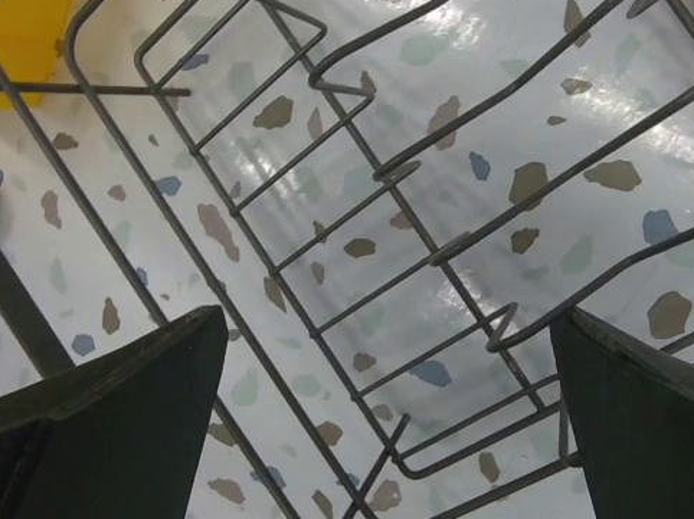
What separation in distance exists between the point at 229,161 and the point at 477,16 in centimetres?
12.2

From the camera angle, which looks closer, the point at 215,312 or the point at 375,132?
the point at 215,312

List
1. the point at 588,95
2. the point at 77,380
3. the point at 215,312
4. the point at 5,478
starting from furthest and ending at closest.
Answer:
the point at 588,95, the point at 215,312, the point at 77,380, the point at 5,478

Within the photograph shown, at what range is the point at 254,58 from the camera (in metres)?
0.242

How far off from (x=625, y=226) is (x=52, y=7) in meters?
0.261

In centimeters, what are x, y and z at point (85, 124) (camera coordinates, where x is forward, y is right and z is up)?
(28.0, -12.6, 6.5)

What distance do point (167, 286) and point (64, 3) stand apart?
138 mm

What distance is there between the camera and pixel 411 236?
9.12 inches

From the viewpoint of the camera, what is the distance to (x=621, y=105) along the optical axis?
19.4cm

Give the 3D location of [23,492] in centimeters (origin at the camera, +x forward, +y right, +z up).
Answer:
(7.3, -4.0, -2.9)

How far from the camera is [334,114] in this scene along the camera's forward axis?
9.21 inches

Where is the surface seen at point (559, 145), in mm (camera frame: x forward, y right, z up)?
(204, 79, 42)

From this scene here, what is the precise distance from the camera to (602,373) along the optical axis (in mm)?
110

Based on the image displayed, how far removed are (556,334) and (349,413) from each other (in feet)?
0.450

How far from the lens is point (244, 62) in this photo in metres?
0.244

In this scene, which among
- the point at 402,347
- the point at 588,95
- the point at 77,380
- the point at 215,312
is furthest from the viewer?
the point at 402,347

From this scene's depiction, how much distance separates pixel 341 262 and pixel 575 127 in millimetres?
108

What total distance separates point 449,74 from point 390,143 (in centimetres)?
3.5

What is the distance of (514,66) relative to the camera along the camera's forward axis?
20.4 cm

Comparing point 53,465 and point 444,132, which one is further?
point 444,132

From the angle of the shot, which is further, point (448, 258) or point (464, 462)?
point (464, 462)

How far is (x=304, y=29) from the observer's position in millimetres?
232

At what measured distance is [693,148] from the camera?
18.8 centimetres
